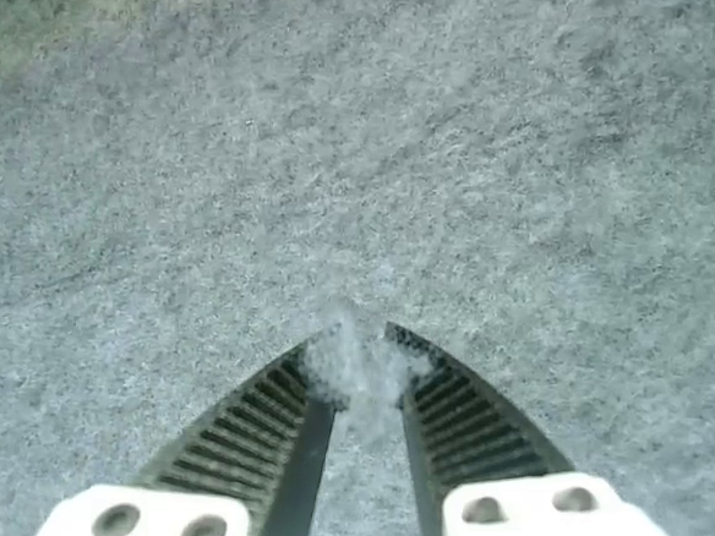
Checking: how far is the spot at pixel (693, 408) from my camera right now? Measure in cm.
The spot at pixel (693, 408) has a depth from the camera of 17.8 cm.

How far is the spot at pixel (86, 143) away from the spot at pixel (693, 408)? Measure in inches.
The straight-line distance between the spot at pixel (86, 143) and the spot at pixel (693, 408) is 10.6 in.

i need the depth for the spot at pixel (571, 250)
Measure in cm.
The spot at pixel (571, 250) has a depth from the camera of 19.5 cm.

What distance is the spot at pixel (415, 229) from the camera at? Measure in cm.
The camera is separated from the spot at pixel (415, 229) by 21.2 cm.

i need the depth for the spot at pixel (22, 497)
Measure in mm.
In this image, the depth of the spot at pixel (22, 497) is roughly 239 mm.

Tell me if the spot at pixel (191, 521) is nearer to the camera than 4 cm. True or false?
false

